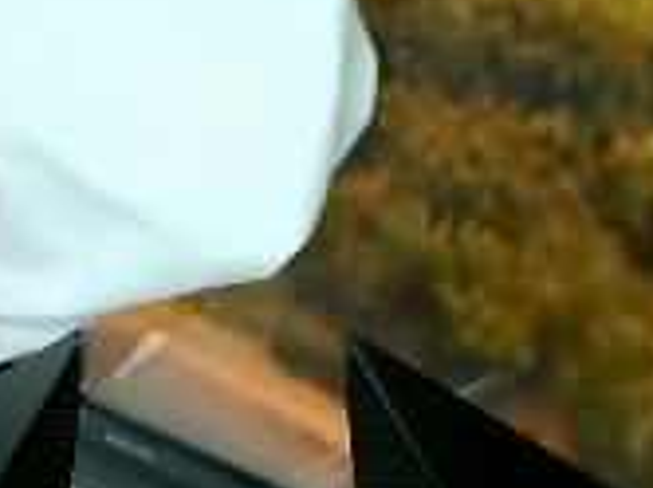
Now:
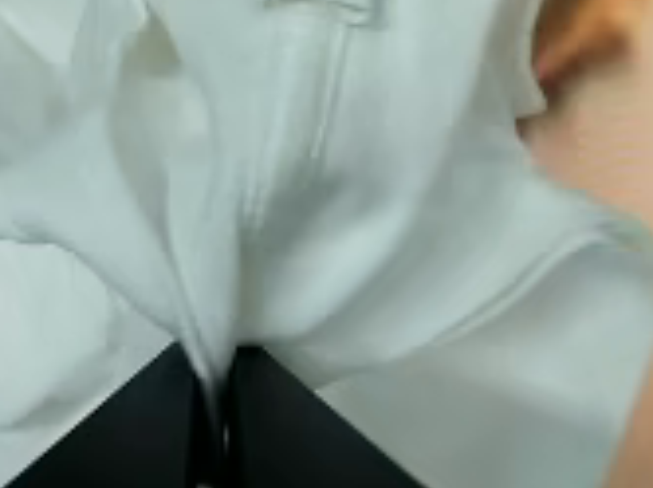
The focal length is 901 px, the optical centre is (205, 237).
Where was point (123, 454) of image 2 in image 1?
on the gripper
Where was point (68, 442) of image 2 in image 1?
on the gripper
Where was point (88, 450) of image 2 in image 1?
on the gripper
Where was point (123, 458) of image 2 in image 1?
on the gripper
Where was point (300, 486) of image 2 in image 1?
on the gripper
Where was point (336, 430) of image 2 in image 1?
on the gripper
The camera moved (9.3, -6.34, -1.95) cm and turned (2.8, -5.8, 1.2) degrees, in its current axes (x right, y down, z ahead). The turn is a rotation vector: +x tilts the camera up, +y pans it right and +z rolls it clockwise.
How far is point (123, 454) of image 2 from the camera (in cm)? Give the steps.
Match in image 1: it moves with the camera, so can't triangulate
Depth ≈ 13.8 cm
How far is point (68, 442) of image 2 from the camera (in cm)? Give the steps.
Match in image 1: it moves with the camera, so can't triangulate
Depth ≈ 14.0 cm
